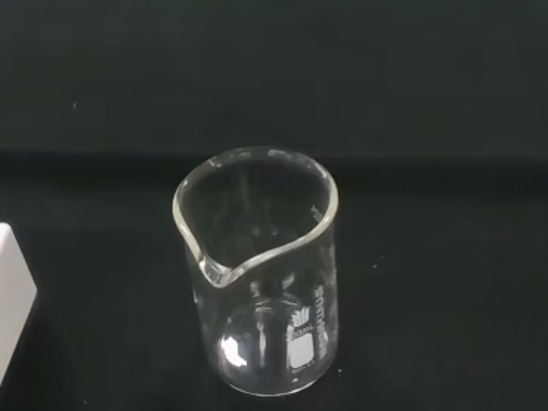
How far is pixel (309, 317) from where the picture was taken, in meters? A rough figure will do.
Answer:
About 0.38 meters
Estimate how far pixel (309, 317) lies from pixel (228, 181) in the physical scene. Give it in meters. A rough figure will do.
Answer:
About 0.07 meters
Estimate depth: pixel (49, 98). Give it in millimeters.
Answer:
About 590 millimeters
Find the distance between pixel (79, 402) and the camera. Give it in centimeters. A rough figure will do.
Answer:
About 41 centimeters
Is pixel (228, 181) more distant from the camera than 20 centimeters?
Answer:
Yes
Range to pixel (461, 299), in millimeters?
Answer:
About 449 millimeters
